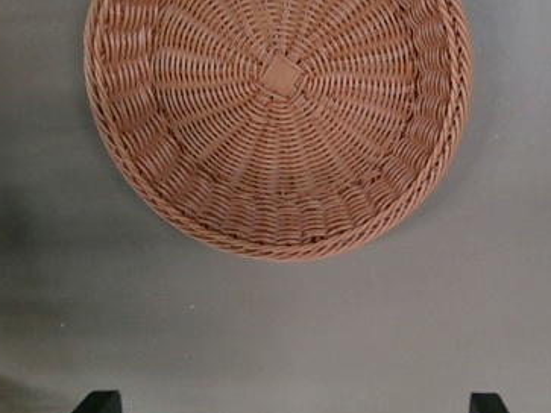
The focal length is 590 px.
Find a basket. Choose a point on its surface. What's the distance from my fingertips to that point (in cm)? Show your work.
Where the fingertips would meet: at (300, 401), depth ≈ 16.3 cm
Basket: at (278, 78), depth ≈ 48.2 cm
Ahead = object depth − fingertip depth = 48.2 − 16.3 = 31.9 cm
Right of the fingertips ≈ -4.2 cm
Down from the fingertips ≈ -16.3 cm
Total distance = √(ahead² + right² + down²) = √(31.9² + (-4.2)² + (-16.3)²) = 36.1 cm
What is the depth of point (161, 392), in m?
0.611
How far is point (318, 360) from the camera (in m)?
0.592
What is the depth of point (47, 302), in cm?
57.8
